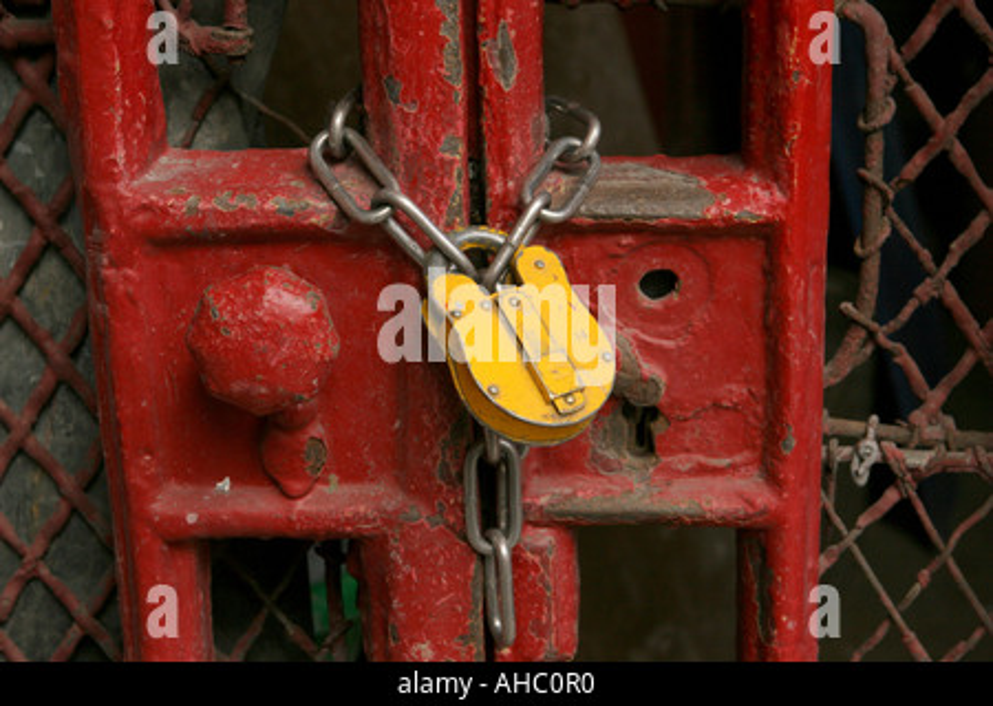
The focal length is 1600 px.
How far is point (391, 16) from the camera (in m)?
0.64
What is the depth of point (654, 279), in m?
0.69
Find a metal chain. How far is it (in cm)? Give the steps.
Pixel: (486, 279)
Endpoints: (358, 89), (513, 640)
Span in the image = sqrt((513 - 358)^2 + (640 - 89)^2) = 572 px
Physical span: about 23.5 cm
Depth = focal length * physical span / span in the image = 1600 * 23.5 / 572 = 65.7 cm
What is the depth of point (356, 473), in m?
0.69
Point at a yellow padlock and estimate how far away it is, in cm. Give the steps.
Pixel: (521, 345)
Endpoints: (453, 237), (581, 431)
Span in the image = sqrt((581 - 453)^2 + (431 - 237)^2) = 232 px
Physical span: about 9.0 cm
Depth = focal length * physical span / span in the image = 1600 * 9.0 / 232 = 62.1 cm
